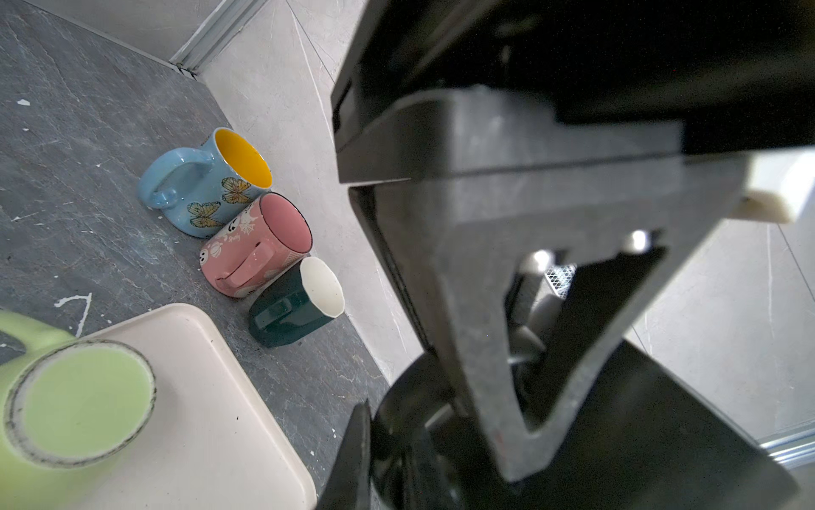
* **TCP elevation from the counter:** 24.9cm.
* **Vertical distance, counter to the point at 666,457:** 31.5cm.
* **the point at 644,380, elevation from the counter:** 32.1cm.
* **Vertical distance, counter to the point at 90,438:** 10.5cm.
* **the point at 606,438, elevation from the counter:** 30.5cm.
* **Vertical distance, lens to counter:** 30.1cm.
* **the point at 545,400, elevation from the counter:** 29.7cm.
